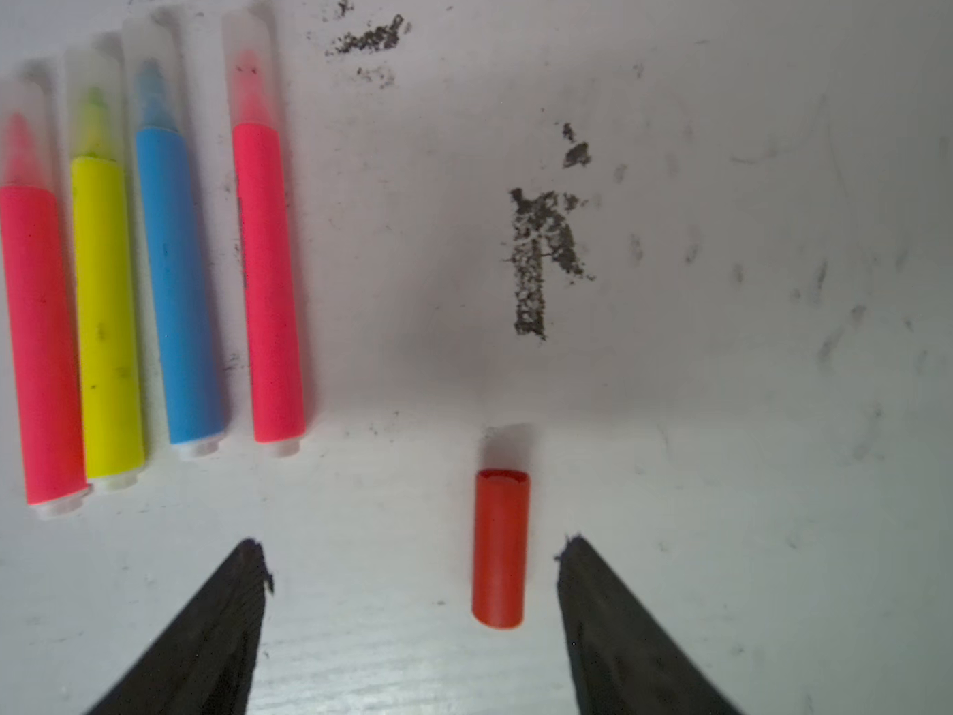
Trimming the image upward from its lower edge, which of the small solid red plastic cap at (500,486) or the translucent whitish cap at (246,35) is the last to be trimmed off?
the translucent whitish cap
Consider two statements: the translucent whitish cap at (246,35) is to the right of the small solid red plastic cap at (500,486), and the translucent whitish cap at (246,35) is to the left of the small solid red plastic cap at (500,486). Which statement holds, the second claim or the first claim?
the second claim
If the gripper must move toward the translucent whitish cap at (246,35), should it shift left or right in this view?
left
A scan reads the image's pixels row by row starting from the top. Which does it reach first, the translucent whitish cap at (246,35) or the small solid red plastic cap at (500,486)?
the translucent whitish cap
